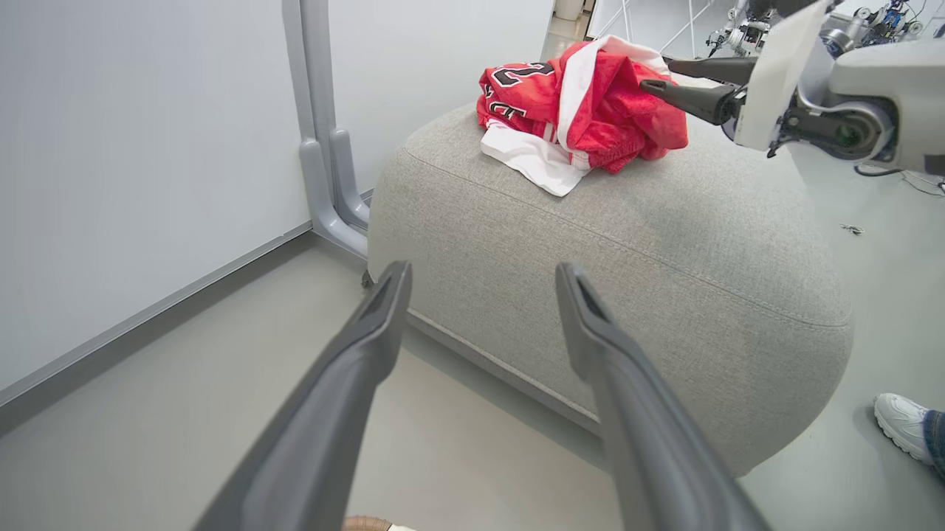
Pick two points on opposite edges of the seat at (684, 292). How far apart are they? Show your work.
Actual span ≈ 52.0 cm
Edge pixels: (390, 158), (846, 367)
Span in the image = √((846 - 390)² + (367 - 158)²) = 502 px
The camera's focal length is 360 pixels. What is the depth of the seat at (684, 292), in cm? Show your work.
Distance = focal length × actual span / span in the image = 360 × 52.0 / 502 = 37.3 cm
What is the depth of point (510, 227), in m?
0.383
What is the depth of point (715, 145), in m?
0.512
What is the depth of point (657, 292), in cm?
33.8
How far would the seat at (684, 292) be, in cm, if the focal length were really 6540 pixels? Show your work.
Distance = focal length × actual span / span in the image = 6540 × 52.0 / 502 = 677.5 cm
